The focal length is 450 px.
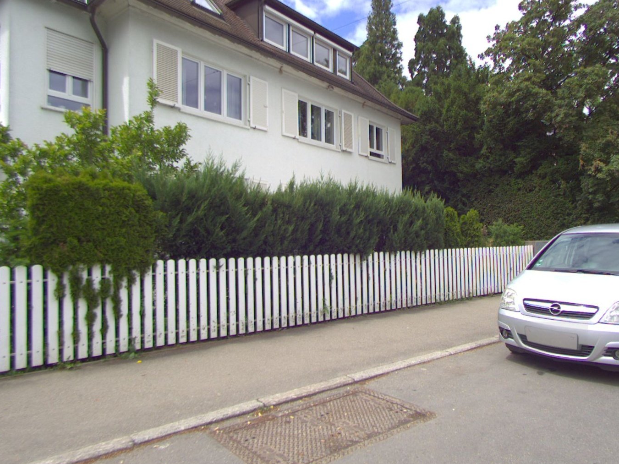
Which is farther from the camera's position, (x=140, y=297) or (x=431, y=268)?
(x=431, y=268)

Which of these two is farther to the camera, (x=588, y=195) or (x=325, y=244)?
(x=588, y=195)

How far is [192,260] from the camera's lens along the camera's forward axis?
5.89m

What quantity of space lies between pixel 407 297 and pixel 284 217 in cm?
300

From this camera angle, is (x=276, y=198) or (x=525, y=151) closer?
(x=276, y=198)

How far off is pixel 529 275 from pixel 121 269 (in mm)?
4850

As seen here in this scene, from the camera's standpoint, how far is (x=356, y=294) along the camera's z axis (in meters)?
7.63

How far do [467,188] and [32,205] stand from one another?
19.0 metres

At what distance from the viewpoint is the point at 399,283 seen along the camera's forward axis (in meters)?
8.29

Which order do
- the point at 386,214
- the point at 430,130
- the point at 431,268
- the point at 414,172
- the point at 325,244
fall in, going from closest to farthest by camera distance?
the point at 325,244
the point at 386,214
the point at 431,268
the point at 430,130
the point at 414,172

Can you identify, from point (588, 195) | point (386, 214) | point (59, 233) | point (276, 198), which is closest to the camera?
point (59, 233)

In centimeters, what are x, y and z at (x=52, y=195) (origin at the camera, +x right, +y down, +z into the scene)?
(-271, -37, 492)

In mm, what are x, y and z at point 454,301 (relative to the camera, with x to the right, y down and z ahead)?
(2912, 1329, 8986)

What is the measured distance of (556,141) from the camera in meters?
19.3

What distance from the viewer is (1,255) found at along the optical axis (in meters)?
4.90

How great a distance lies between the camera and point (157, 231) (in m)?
5.68

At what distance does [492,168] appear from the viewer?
19354 millimetres

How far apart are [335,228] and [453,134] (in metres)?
15.5

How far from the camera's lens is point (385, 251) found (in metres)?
8.12

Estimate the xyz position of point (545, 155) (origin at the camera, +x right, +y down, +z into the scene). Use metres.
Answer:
(10.39, -3.21, 19.56)

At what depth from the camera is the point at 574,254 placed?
653 cm

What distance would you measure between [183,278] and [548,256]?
4.91m

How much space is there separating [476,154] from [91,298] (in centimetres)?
1832
